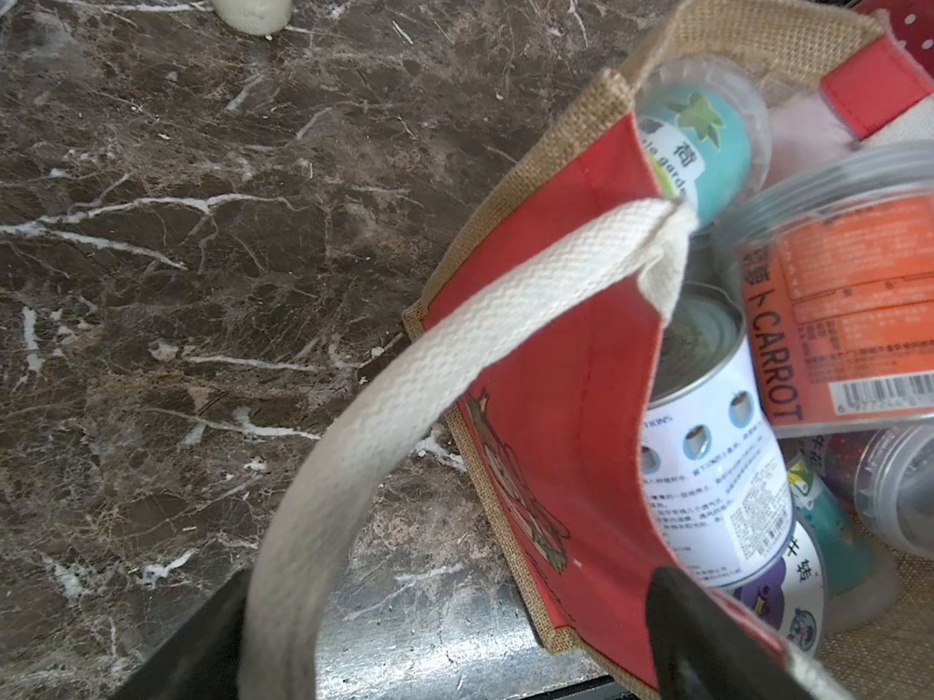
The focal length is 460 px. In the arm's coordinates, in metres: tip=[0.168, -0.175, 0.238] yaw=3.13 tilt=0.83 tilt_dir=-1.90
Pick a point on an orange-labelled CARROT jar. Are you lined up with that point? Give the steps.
Orange-labelled CARROT jar: at (882, 297)
Spot straight below the gripper: (344, 526)
Offset right in the picture ≈ 0.142 m
Offset up in the picture ≈ 0.076 m
Picture right, in the arm's axes = (cos(yaw), sin(yaw)) = (cos(3.13), sin(3.13)) = (-1.000, 0.012)
Picture up, in the arm's axes = (-sin(yaw), cos(yaw)) = (-0.012, -1.000)
Move = offset right × picture right + offset up × picture up = 0.142 × (-1.000, 0.012) + 0.076 × (-0.012, -1.000) = (-0.143, -0.074) m
New position = tip + move = (0.168, -0.175) + (-0.143, -0.074) = (0.025, -0.249) m
Length of the move = √((-0.143)² + (-0.074)²) = 0.161 m
Lined up (within 0.02 m)? 0.161 ≥ 0.02, so no
